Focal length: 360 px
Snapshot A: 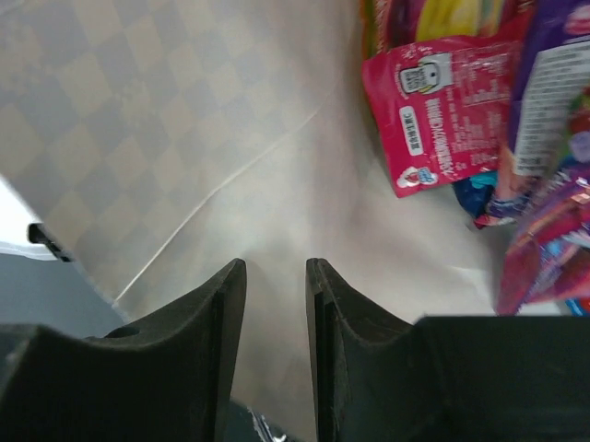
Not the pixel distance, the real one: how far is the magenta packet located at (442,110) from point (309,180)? Roughly 8.7 cm
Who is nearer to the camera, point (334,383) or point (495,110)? Point (334,383)
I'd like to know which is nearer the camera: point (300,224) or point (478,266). Point (300,224)
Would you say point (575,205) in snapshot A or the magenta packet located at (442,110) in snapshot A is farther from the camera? The magenta packet located at (442,110) in snapshot A
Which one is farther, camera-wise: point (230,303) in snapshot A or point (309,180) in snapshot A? Point (309,180) in snapshot A
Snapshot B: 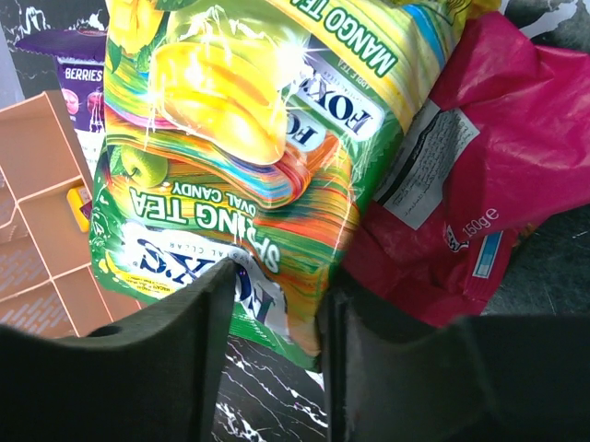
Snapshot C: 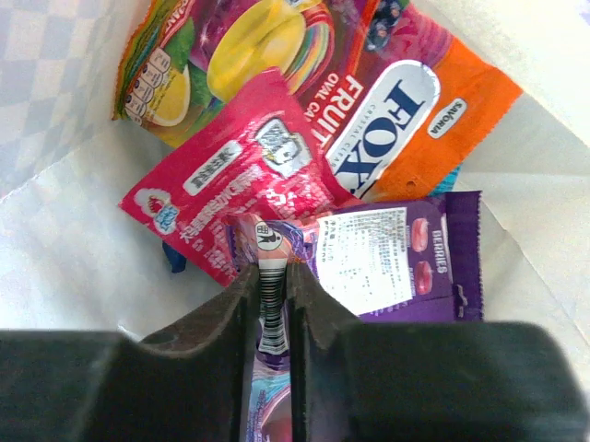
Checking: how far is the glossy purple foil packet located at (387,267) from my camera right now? Roughly 17.9 cm
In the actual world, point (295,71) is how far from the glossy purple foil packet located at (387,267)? Roughly 10.3 cm
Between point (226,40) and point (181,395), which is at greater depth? Point (226,40)
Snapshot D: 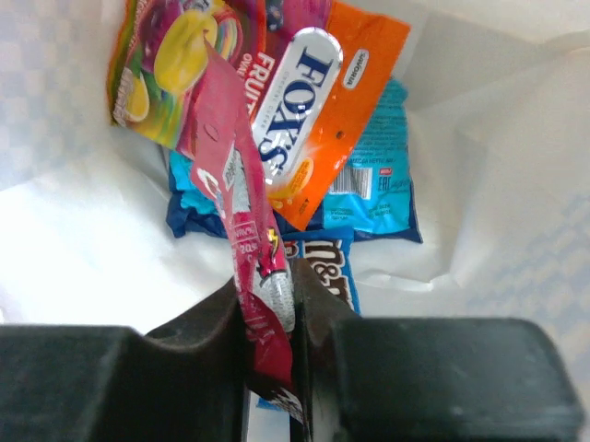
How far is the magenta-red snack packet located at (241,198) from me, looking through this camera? Roughly 9.1 cm
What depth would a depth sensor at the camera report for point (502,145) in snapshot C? Roughly 24.4 cm
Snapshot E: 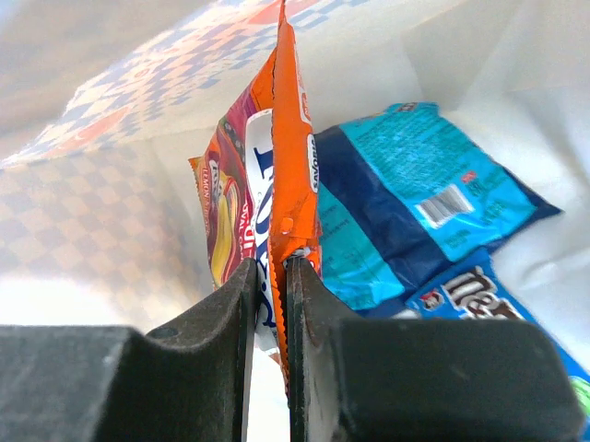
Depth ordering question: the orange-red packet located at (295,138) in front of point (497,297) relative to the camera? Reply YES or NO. YES
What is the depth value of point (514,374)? Roughly 3.2 cm
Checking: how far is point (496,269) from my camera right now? Roughly 25.7 cm
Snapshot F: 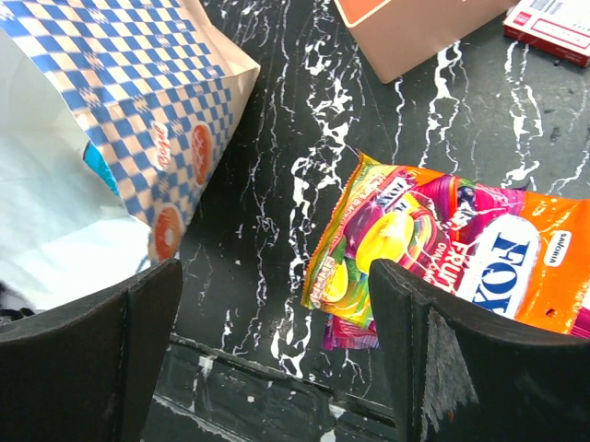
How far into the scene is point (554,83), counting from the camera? Roughly 27.3 cm
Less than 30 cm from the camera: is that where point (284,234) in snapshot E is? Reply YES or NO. YES
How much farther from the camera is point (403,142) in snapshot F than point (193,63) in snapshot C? 16.4 cm
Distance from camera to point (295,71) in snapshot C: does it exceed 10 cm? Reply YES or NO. YES
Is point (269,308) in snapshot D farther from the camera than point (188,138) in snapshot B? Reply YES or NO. NO
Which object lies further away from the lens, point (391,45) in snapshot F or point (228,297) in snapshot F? Point (228,297) in snapshot F
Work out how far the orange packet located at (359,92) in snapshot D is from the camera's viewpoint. Roughly 21.3 cm
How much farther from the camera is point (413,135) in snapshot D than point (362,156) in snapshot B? 21.2 cm
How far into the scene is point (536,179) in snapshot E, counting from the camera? Roughly 26.3 cm
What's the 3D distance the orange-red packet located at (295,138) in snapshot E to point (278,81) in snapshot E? Roughly 1.9 cm
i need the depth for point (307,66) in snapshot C Roughly 16.5 cm
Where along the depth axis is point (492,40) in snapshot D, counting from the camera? Roughly 22.8 cm
